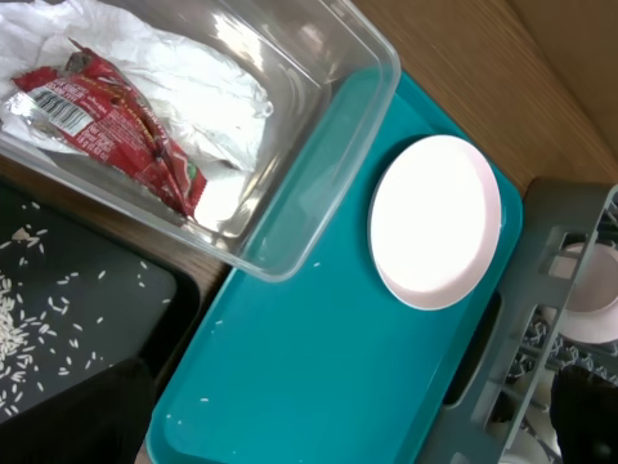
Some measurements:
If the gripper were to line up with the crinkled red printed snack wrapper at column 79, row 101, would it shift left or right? My answer: left.
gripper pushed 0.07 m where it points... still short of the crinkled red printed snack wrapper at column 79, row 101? Yes
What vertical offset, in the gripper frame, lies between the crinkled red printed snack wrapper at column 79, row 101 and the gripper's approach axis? It's 0.035 m up.
